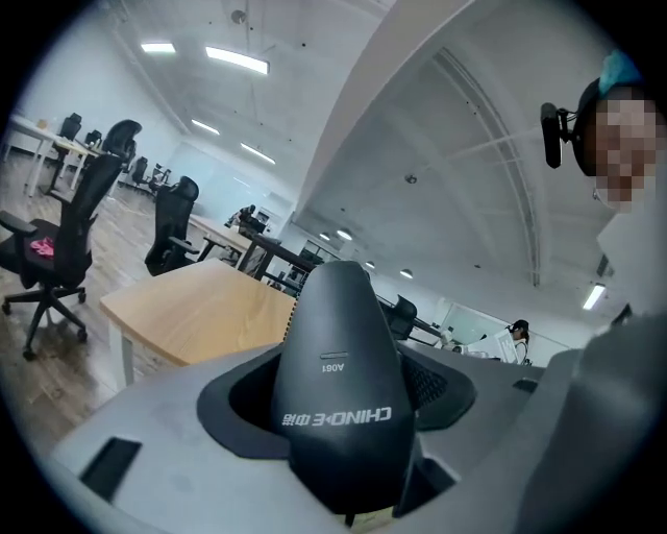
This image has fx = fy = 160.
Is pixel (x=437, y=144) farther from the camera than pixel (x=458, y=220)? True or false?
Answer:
False
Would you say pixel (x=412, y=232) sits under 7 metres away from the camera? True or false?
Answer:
True
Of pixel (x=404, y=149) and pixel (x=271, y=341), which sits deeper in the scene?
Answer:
Pixel (x=404, y=149)
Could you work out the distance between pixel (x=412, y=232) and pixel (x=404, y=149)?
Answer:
About 2.35 metres
